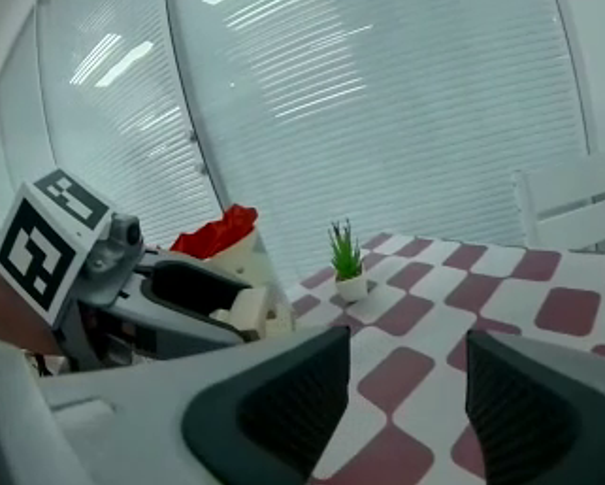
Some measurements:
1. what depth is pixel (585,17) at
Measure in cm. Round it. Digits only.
29
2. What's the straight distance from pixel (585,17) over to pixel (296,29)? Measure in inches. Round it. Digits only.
29
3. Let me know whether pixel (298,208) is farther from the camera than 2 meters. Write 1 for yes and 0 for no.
0
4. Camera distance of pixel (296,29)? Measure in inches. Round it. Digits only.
26
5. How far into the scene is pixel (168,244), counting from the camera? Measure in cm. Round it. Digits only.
115
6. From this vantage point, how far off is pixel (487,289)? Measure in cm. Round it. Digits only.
35
